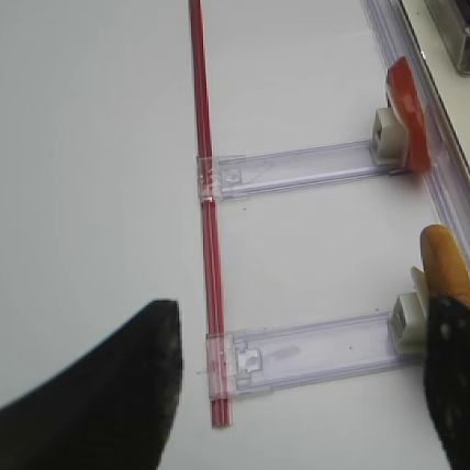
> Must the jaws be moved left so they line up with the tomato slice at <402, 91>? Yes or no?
No
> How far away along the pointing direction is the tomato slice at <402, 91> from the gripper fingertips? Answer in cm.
Approximately 26 centimeters
